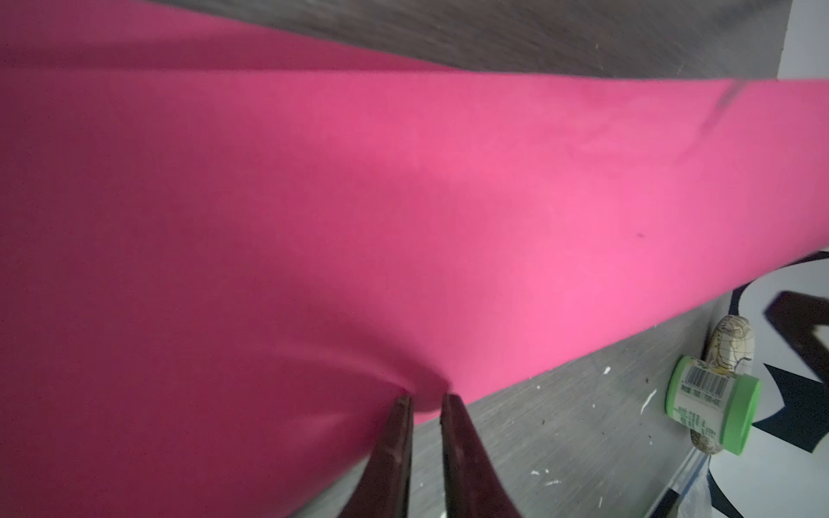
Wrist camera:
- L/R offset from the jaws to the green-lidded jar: 267 millimetres right.
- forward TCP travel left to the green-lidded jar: 117 millimetres.
